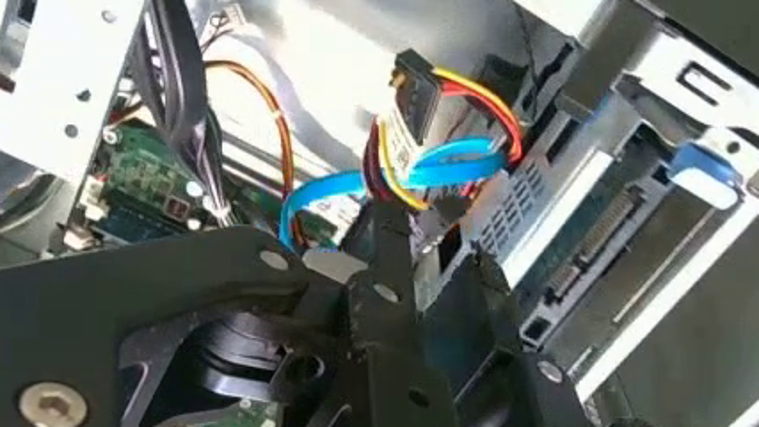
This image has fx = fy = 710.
camera to the black connector at pixel (418, 86) distance pls
Round it. About 19 centimetres
Does the black connector at pixel (418, 86) measure wider than 2.7 centimetres across? Answer yes or no. No
What's the biggest dimension of the black connector at pixel (418, 86)? Round it. About 2 centimetres
